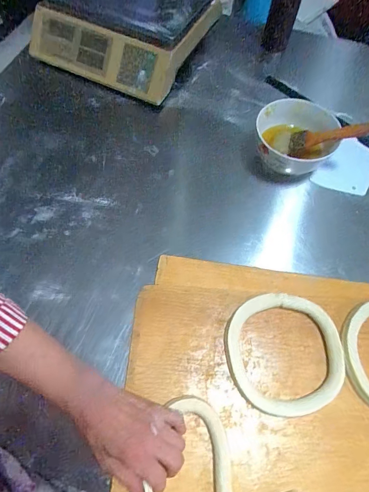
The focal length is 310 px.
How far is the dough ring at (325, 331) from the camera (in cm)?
42.8
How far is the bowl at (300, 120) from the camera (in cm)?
60.3
